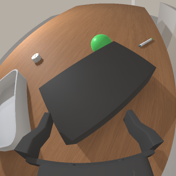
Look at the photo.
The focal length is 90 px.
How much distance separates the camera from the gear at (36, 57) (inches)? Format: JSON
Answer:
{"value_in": 10.8}
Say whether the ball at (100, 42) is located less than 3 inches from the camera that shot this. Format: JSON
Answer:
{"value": false}
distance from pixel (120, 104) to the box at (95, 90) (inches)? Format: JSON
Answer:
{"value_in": 1.6}
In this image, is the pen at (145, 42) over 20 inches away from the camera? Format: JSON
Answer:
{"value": false}
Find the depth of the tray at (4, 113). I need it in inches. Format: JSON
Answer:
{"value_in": 7.6}
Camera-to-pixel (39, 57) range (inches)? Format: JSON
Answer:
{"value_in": 11.1}
